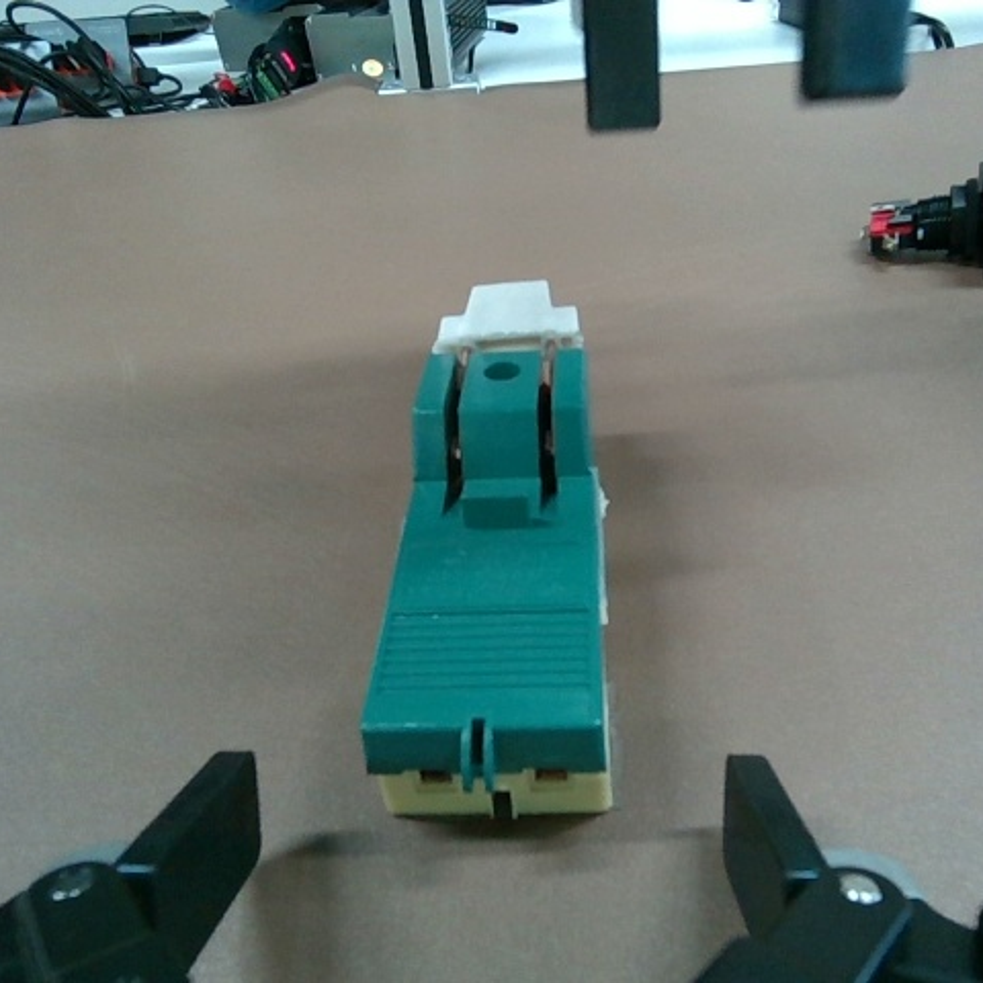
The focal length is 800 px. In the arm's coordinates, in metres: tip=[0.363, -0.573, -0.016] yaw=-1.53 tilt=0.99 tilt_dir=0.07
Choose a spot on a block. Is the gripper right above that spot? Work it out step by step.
Block: pixel (494, 615)
Where the gripper would land: (491, 800)
Offset right in the image ≈ 0.004 m
Offset up in the image ≈ 0.017 m
Image right, in the arm's axes = (cos(yaw), sin(yaw)) = (cos(-1.53), sin(-1.53)) = (0.041, -0.999)
Image up, in the arm's axes = (-sin(yaw), cos(yaw)) = (0.999, 0.041)
Move = offset right · image right + offset up · image up = 0.004 · (0.041, -0.999) + 0.017 · (0.999, 0.041) = (0.017, -0.003) m
Target = tip + move = (0.363, -0.573) + (0.017, -0.003) = (0.380, -0.576) m
Distance to move = √(0.017² + (-0.003)²) = 0.017 m
Lined up (within 0.02 m)? 0.017 < 0.02, so yes
